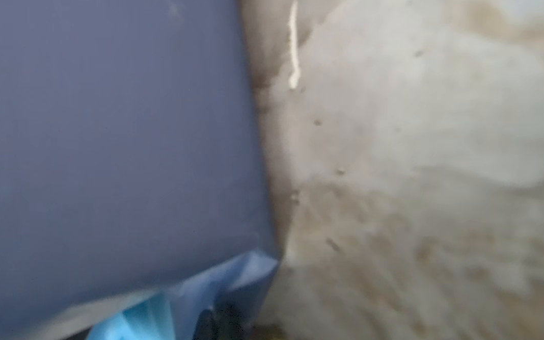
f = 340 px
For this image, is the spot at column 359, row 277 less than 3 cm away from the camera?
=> No.
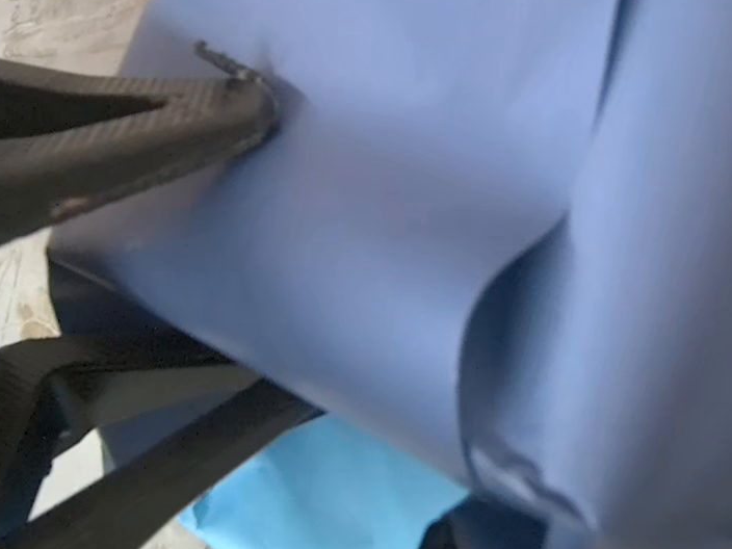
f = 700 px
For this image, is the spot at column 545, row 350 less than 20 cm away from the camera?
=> Yes.
